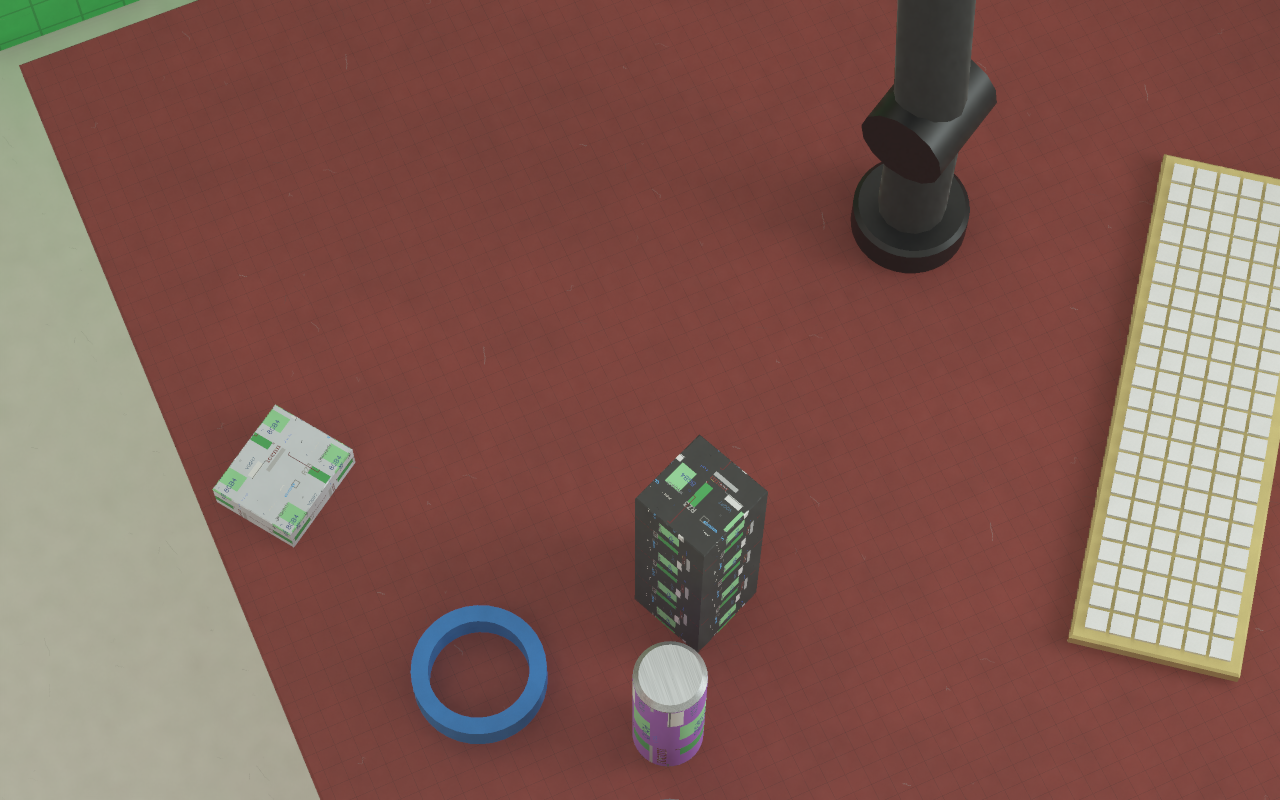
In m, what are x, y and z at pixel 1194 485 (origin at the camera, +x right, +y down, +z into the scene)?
(0.429, 0.066, 2.097)

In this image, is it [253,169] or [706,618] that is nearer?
[706,618]

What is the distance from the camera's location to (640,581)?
6.655 feet

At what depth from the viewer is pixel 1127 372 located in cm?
214.1

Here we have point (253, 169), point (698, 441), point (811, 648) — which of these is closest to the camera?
point (698, 441)

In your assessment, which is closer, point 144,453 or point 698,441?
point 698,441

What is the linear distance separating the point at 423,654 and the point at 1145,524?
1.843ft

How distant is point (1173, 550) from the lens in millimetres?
2077

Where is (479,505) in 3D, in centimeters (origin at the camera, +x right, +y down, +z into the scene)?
(-12.5, 8.2, 210.6)

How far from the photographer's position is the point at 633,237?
2.207 m

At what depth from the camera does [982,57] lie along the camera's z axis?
7.481 ft

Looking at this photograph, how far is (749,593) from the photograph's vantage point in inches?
81.08

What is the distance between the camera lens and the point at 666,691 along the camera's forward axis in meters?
1.902

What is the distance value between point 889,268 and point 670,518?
0.398 meters

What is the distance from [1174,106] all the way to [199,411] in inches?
33.11

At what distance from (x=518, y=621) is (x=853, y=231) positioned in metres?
0.432

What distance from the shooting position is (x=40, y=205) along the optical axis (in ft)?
10.203
